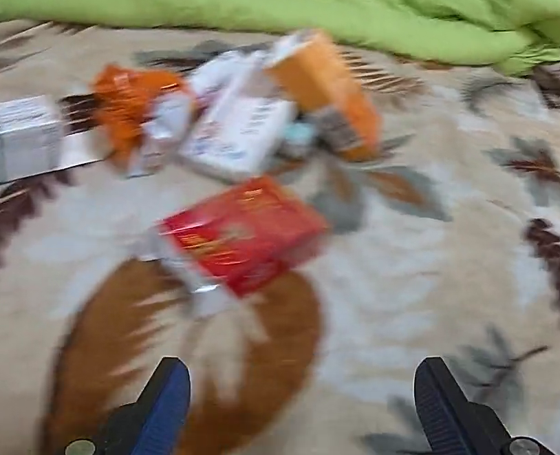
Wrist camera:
| the red carton at [248, 233] observed depth | 21 cm. |
| the spot at [98, 249] compared to the spot at [187, 347], nearer | The spot at [187, 347]. |
| the spot at [282, 416] observed depth | 16 cm. |
| the spot at [8, 112] z-depth | 22 cm. |
| the spot at [544, 401] camera depth | 19 cm. |
| camera range to the spot at [166, 265] | 21 cm. |
